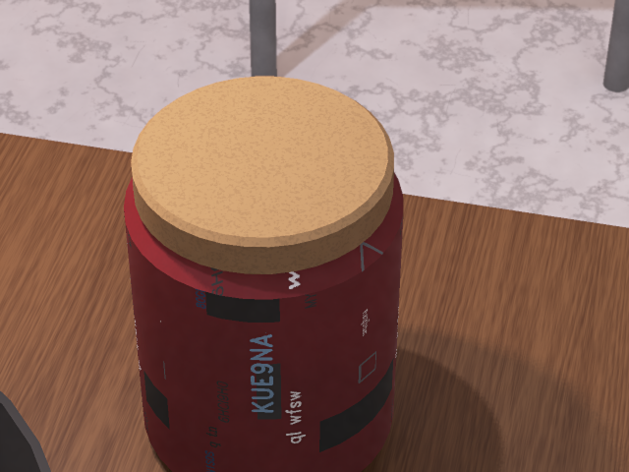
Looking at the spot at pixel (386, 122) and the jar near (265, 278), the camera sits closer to the jar near (265, 278).
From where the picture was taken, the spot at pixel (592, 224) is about 0.7 meters away.
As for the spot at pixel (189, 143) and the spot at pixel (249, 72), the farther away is the spot at pixel (249, 72).
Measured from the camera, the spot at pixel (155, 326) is 0.5 meters away.
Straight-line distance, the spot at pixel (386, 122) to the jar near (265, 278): 1.3 meters.
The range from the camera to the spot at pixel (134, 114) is 1.8 meters.
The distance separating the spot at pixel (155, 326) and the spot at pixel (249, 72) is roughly 1.4 meters.
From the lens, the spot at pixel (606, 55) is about 1.9 meters away.
